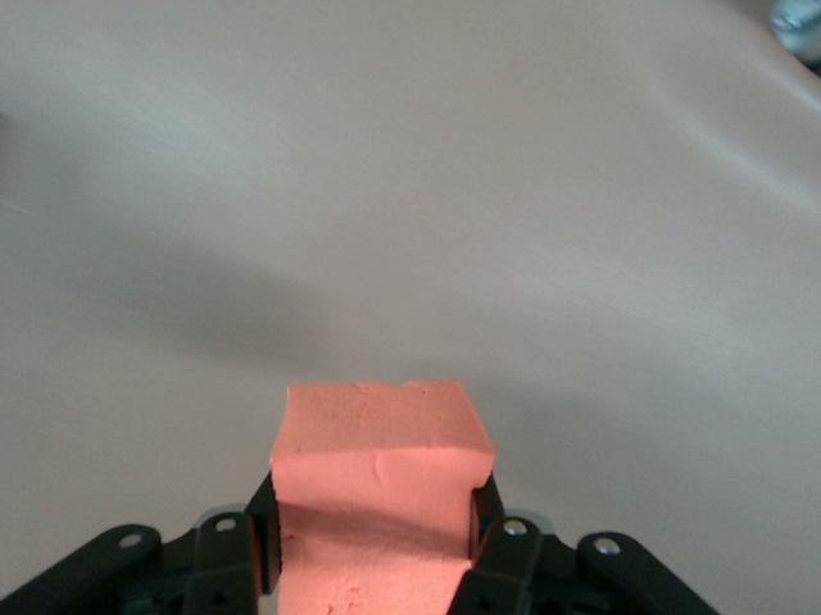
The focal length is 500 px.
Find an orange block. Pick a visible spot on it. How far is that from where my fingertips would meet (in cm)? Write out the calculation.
Where the fingertips would meet: pixel (383, 500), depth ~ 16.4 cm
Orange block: pixel (377, 464), depth ~ 13.2 cm
Forward = object depth - fingertip depth = 13.2 - 16.4 = -3.2 cm
Right of the fingertips ~ 0.1 cm
Down from the fingertips ~ -2.2 cm
Straight-line distance = sqrt(forward**2 + right**2 + down**2) = sqrt((-3.2)**2 + 0.1**2 + (-2.2)**2) = 3.9 cm
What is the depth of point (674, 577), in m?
0.10
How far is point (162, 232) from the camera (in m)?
0.34
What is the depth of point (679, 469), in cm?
37.7
